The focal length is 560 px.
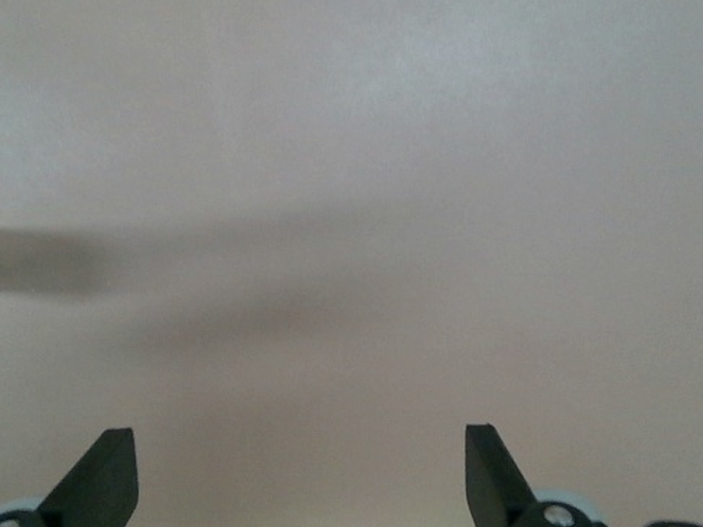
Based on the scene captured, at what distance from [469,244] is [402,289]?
0.294 feet

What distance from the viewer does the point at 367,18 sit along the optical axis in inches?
22.20

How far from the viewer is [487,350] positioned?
645 millimetres

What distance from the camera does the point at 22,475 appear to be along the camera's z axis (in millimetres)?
698

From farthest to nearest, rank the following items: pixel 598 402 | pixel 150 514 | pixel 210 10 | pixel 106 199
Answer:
pixel 150 514, pixel 598 402, pixel 106 199, pixel 210 10

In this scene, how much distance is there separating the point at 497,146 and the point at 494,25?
0.12 meters

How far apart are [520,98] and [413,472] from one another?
447 millimetres

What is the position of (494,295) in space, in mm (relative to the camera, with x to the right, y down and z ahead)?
(159, 35, 629)

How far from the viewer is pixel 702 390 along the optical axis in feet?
2.13

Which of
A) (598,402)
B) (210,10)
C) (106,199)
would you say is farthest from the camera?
(598,402)

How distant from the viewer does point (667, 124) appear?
1.908 feet

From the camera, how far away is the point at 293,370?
0.66 meters

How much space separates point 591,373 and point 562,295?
100 mm

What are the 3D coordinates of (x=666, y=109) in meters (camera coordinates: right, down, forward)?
(0.328, -0.161, 0.578)

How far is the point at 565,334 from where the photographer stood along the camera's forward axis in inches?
25.12

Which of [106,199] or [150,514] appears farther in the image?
[150,514]

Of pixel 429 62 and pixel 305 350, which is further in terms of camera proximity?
pixel 305 350

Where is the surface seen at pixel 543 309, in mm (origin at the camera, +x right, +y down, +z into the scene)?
(214, 51, 632)

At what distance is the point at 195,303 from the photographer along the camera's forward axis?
2.100ft

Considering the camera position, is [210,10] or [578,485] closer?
[210,10]

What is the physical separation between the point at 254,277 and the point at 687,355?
1.627ft

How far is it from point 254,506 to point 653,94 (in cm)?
65.4

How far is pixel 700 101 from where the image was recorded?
575mm
